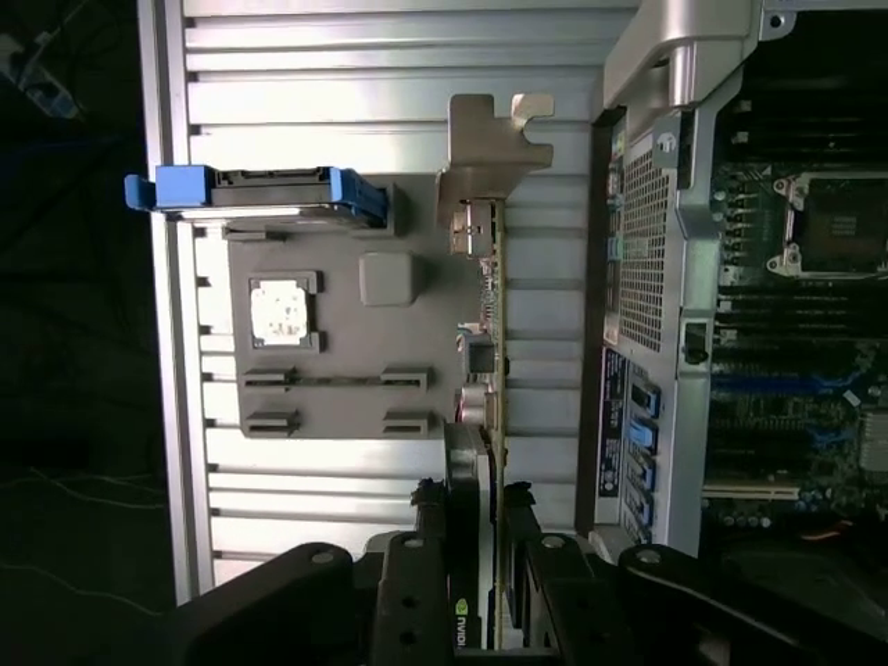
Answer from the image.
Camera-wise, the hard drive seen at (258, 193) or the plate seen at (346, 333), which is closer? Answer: The hard drive
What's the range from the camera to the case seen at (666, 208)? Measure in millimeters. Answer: About 277 mm
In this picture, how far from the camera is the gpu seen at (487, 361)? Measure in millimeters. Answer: About 155 mm
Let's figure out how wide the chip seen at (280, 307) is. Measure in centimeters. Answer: About 4.4 cm
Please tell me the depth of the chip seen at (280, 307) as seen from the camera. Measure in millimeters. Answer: About 423 mm
